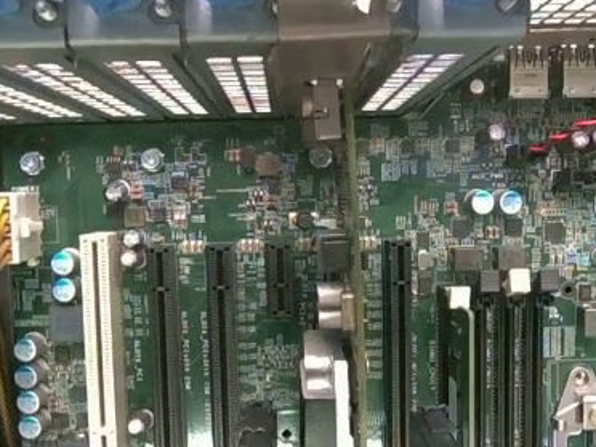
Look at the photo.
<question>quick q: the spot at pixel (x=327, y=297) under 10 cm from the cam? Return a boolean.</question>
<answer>false</answer>
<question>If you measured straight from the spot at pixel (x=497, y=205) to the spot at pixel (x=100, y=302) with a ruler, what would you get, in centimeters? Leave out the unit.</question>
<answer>13.9</answer>
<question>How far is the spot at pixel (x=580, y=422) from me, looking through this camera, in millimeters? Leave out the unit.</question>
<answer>224</answer>
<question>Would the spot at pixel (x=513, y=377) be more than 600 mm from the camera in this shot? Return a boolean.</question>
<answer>false</answer>
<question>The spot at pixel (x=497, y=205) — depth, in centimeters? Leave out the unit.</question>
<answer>22.0</answer>
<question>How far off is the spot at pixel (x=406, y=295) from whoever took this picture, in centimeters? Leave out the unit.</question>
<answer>21.8</answer>
